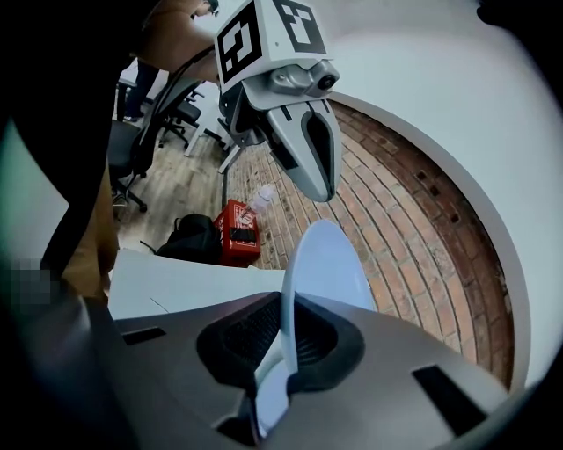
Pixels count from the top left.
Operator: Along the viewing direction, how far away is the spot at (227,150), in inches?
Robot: around 83.1 in
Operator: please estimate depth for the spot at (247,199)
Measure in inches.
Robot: around 42.4 in
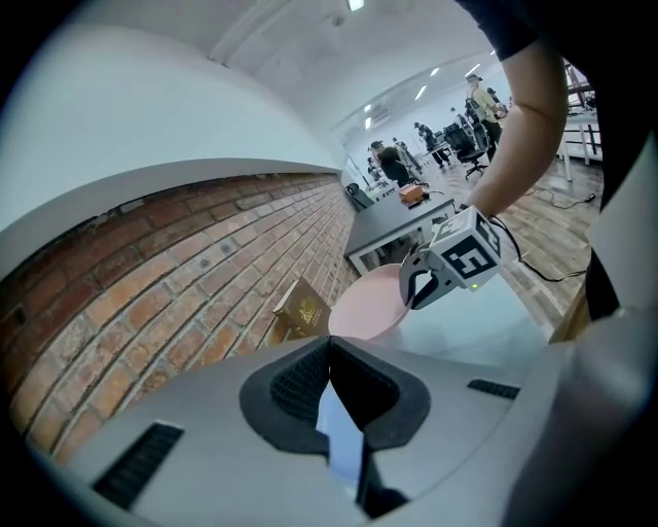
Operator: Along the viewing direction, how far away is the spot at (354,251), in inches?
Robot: around 44.1 in
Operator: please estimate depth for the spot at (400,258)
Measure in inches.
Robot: around 80.3 in
